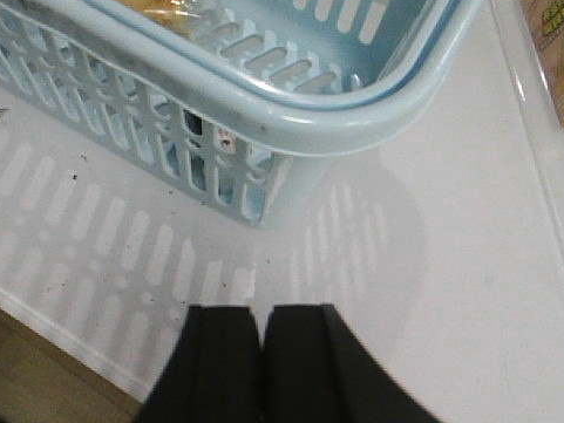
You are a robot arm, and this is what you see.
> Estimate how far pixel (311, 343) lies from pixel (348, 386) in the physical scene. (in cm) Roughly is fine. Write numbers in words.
Two centimetres.
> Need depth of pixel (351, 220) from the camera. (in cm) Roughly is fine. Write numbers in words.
Forty centimetres.
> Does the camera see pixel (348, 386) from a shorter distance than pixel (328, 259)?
Yep.
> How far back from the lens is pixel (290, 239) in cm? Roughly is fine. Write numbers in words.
Thirty-nine centimetres.
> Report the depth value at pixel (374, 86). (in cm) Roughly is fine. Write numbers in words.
Twenty-two centimetres.
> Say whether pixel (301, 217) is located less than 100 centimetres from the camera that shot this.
Yep.
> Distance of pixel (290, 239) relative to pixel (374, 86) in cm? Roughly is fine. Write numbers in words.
Nineteen centimetres.
